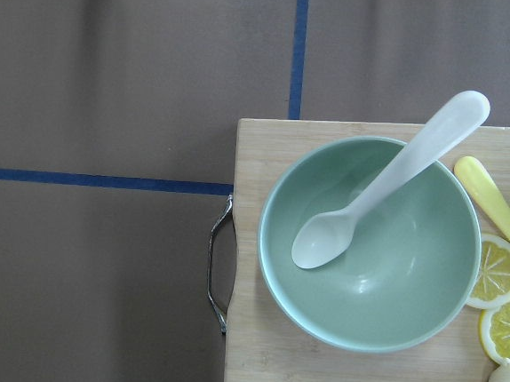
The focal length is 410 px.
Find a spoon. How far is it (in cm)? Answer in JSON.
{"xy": [327, 233], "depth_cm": 29.6}
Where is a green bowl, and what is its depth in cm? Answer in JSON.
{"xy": [404, 277], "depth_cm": 29.0}
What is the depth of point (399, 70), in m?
0.347
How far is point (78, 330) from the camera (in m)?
0.361
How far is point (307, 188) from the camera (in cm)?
29.7
